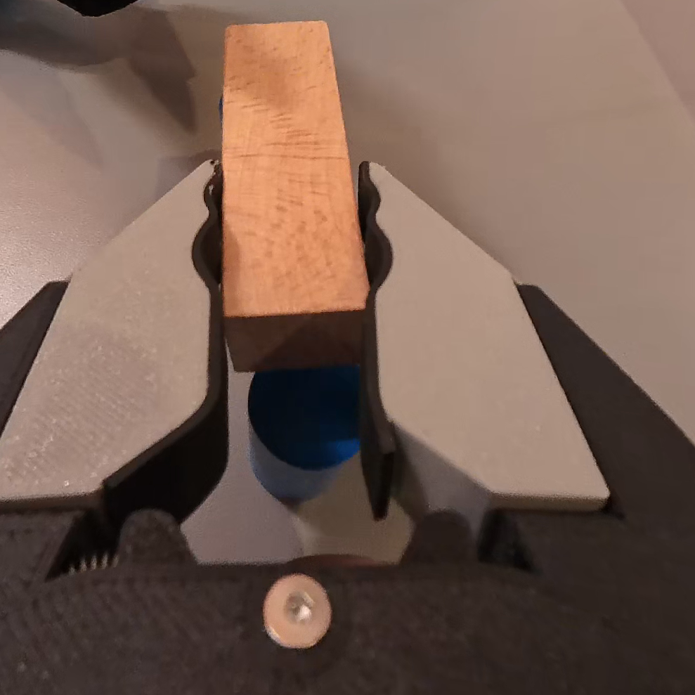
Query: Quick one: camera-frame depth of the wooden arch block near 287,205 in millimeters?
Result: 118mm
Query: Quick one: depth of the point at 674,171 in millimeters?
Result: 256mm
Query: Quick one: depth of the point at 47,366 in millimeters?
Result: 77mm
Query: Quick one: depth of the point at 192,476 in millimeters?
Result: 75mm
